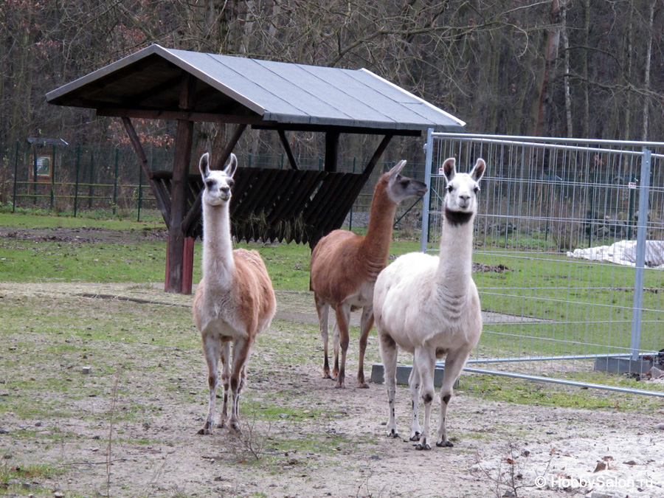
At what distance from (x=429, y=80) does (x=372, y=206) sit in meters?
49.4

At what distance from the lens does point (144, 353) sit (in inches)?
666

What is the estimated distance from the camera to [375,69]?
36312 millimetres

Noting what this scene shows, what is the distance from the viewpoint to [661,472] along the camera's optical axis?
9992mm

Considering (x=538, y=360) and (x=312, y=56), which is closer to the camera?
(x=538, y=360)

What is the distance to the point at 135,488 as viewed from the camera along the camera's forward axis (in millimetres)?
9047

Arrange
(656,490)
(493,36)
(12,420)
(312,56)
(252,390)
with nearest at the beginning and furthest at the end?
(656,490)
(12,420)
(252,390)
(312,56)
(493,36)

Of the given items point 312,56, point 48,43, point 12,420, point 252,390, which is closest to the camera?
point 12,420

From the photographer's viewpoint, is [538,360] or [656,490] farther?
[538,360]

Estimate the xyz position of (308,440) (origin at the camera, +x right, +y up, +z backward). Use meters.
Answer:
(-0.16, -1.25, -11.55)

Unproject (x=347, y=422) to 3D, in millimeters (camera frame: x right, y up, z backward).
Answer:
(115, -1259, -12836)

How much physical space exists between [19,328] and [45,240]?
19454 millimetres

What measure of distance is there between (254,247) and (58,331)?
24.1 m

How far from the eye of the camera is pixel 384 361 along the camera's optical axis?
496 inches

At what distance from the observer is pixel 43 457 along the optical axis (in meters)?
9.98

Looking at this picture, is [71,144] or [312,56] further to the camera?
[71,144]

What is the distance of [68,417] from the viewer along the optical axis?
11.9 meters

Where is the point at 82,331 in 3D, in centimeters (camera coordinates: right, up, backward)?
(-264, -87, -1872)

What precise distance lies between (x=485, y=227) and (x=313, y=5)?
60.2 feet

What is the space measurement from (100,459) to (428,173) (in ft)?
20.3

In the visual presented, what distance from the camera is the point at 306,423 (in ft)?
41.3

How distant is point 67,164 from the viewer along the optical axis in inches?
2104

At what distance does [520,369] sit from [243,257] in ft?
15.8
